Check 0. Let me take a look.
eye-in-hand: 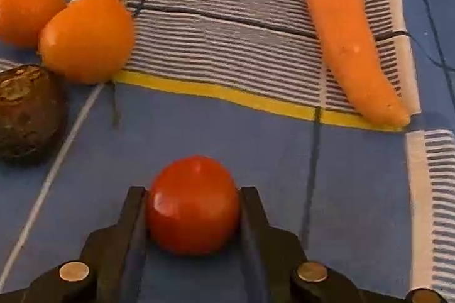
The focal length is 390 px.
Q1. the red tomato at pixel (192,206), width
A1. 2.8 centimetres

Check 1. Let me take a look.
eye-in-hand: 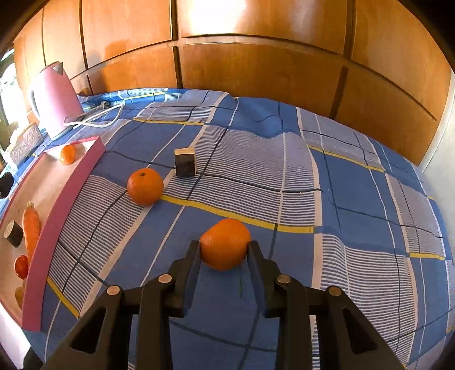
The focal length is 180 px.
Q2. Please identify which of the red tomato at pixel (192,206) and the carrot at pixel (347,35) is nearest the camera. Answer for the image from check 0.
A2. the red tomato

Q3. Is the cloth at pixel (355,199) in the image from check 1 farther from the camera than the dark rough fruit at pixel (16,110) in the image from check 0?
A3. yes

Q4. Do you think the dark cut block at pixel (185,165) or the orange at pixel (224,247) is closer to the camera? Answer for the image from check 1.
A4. the orange

